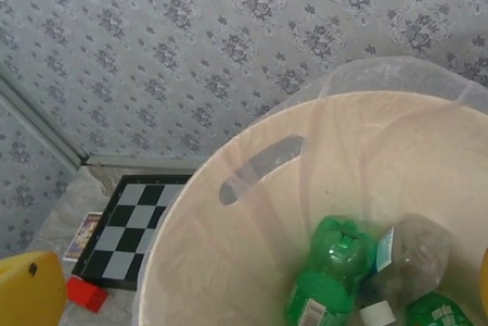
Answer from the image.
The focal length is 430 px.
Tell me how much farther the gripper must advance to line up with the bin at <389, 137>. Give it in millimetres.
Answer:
235 mm
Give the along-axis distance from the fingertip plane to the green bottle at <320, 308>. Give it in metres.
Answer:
0.202 m
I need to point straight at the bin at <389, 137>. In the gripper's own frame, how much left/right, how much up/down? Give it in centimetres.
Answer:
right by 10.1 cm and down by 9.8 cm
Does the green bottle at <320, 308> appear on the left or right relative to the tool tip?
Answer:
right
